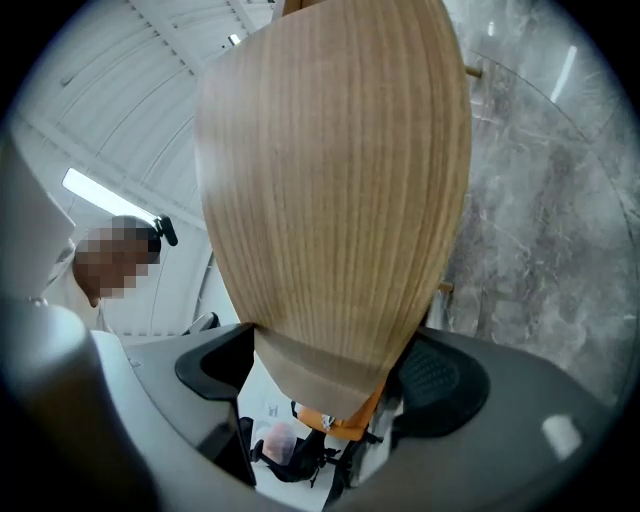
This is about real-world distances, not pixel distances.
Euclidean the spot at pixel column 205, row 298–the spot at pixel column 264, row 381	155.0 centimeters
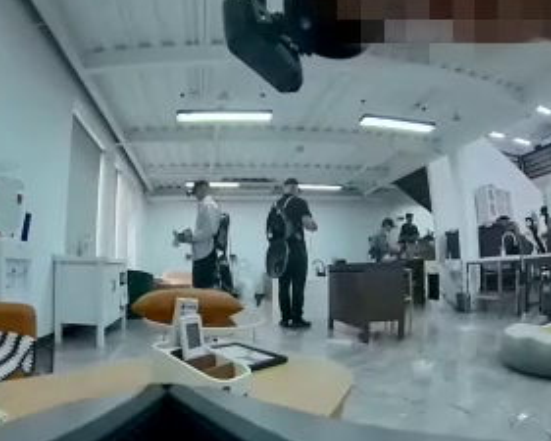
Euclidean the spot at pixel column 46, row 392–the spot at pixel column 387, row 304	308.3 centimeters
